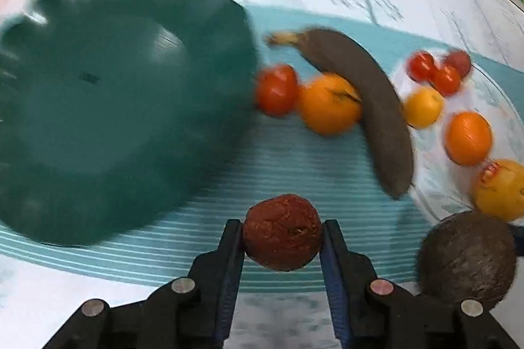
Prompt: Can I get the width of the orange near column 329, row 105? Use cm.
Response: approximately 3.9 cm

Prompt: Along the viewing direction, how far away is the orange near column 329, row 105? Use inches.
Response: approximately 7.2 in

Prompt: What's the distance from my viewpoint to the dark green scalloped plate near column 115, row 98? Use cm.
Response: approximately 18.7 cm

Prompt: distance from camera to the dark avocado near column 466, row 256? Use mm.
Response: approximately 123 mm

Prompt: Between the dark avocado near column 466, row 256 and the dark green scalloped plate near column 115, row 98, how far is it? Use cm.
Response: approximately 23.3 cm

